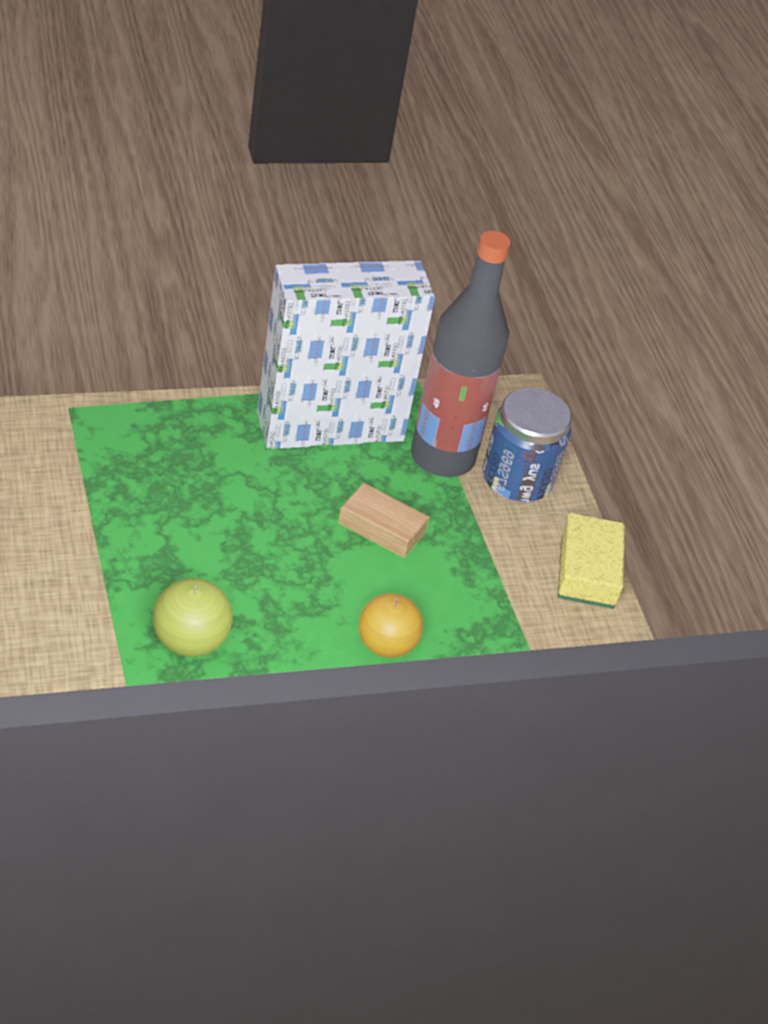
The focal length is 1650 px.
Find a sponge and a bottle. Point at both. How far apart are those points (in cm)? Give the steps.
Sponge: pixel (591, 561), depth: about 174.1 cm
Bottle: pixel (464, 368), depth: about 173.2 cm
Gap in the image plane: about 24.3 cm
Depth gap = 174.1 - 173.2 = 0.9 cm
Total distance = sqrt(gap in the image plane^2 + depth gap^2) = sqrt(24.3^2 + 0.9^2) = 24.3 cm
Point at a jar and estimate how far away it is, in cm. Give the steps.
Location: (527, 445)
Edges: (511, 499), (543, 390)
Span in the image = sqrt((543 - 511)^2 + (499 - 390)^2) = 114 px
True span: about 12.6 cm
Distance = focal length * true span / span in the image = 1650 * 12.6 / 114 = 182.4 cm
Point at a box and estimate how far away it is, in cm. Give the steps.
Location: (343, 352)
Edges: (264, 356), (422, 352)
Span in the image = sqrt((422 - 264)^2 + (356 - 352)^2) = 158 px
True span: about 17.1 cm
Distance = focal length * true span / span in the image = 1650 * 17.1 / 158 = 178.6 cm
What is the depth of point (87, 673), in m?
1.589
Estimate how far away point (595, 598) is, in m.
1.739
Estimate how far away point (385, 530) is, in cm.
174.0
